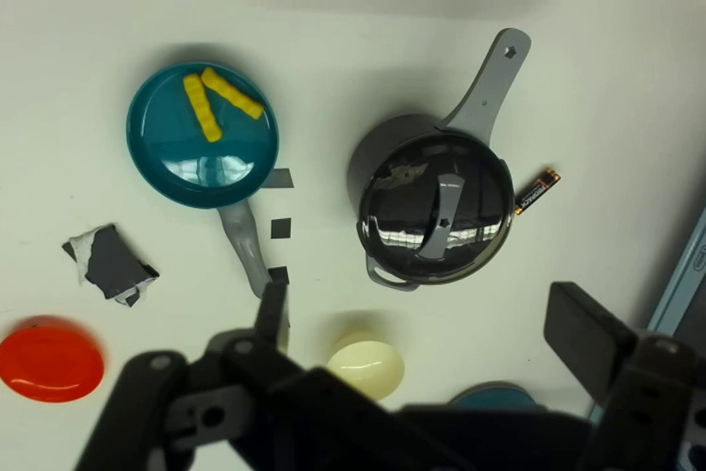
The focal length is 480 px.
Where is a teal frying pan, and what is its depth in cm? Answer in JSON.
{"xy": [170, 144], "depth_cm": 38.5}
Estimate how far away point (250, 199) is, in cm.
41.9
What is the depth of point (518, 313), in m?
0.511
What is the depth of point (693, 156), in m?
0.447
